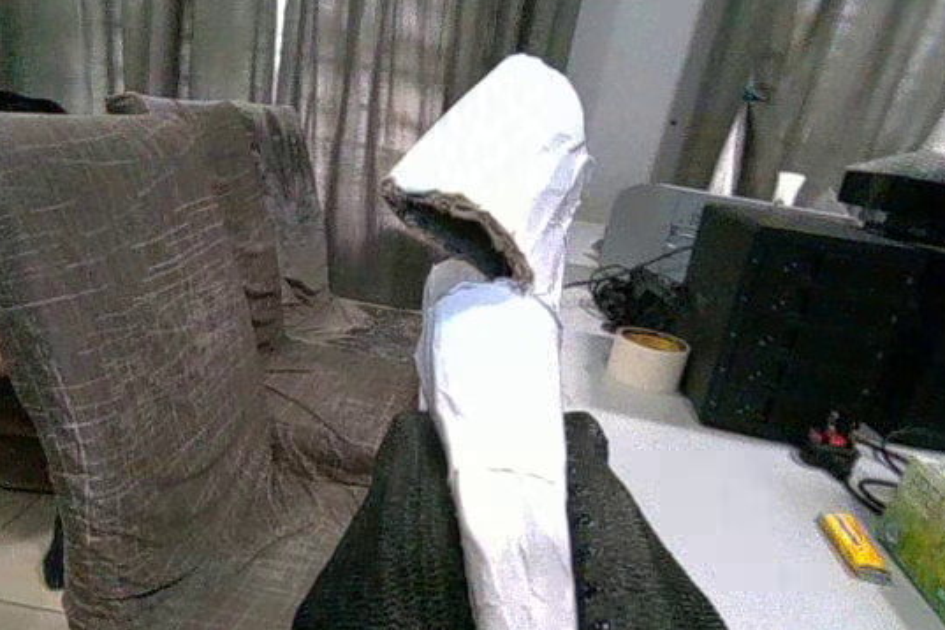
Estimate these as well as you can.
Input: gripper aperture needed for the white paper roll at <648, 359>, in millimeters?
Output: I'd say 79 millimeters.
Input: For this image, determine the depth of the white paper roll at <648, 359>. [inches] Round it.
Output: Estimated at 30 inches.
